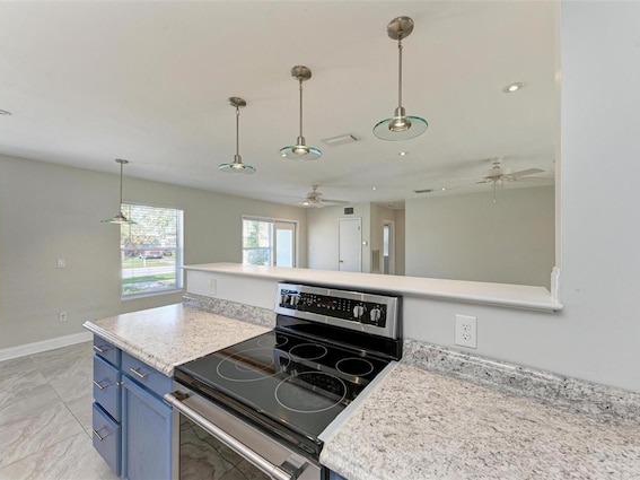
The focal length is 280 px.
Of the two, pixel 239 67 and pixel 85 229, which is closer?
pixel 239 67

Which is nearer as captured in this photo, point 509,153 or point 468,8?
point 468,8

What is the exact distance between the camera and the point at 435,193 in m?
5.72

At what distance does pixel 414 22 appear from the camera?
129cm

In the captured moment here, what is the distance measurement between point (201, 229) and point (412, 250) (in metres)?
4.54

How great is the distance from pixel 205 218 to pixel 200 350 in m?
4.59

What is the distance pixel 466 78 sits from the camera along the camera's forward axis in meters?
1.72

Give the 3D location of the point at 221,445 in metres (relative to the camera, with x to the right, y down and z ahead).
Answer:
(-0.38, 0.80, 1.10)

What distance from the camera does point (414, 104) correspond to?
206 centimetres

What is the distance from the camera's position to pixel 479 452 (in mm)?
678

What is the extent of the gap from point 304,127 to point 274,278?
150 centimetres

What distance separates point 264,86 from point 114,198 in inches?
145

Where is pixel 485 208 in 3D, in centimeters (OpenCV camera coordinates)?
(335, -64, 541)

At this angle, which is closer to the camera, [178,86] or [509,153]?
[178,86]

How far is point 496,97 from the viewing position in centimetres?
193

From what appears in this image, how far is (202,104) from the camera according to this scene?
2.14m

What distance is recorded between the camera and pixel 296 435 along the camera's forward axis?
0.80 metres

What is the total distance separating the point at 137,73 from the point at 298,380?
78.9 inches

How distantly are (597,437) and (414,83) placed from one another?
6.22 ft

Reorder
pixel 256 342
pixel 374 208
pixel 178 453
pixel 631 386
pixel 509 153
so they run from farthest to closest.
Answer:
pixel 374 208, pixel 509 153, pixel 256 342, pixel 178 453, pixel 631 386

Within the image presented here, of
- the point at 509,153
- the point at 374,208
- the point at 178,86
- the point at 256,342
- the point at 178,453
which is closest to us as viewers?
the point at 178,453

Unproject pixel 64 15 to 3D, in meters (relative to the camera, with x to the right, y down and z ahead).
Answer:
(-1.16, -1.03, 1.33)

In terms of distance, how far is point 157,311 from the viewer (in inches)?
82.6
